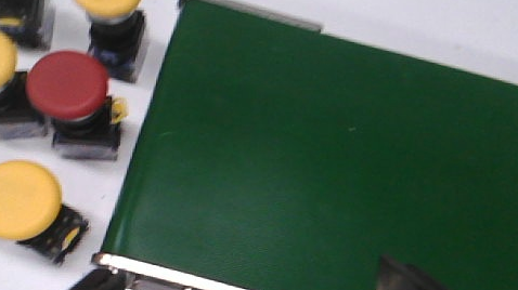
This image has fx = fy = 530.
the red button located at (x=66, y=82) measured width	3.8 cm
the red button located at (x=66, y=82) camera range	25.9 cm
